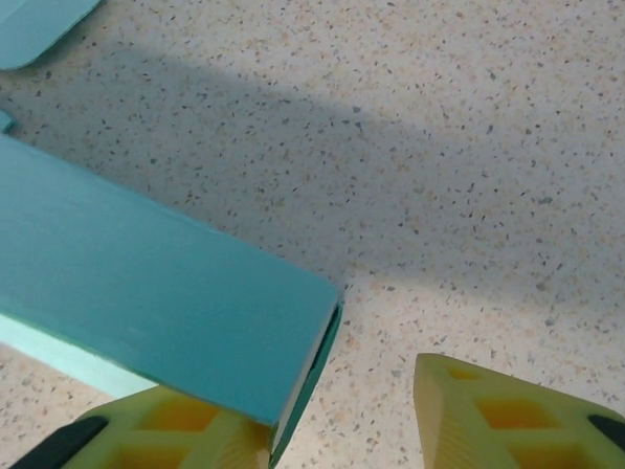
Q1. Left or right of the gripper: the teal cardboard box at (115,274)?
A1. Left.

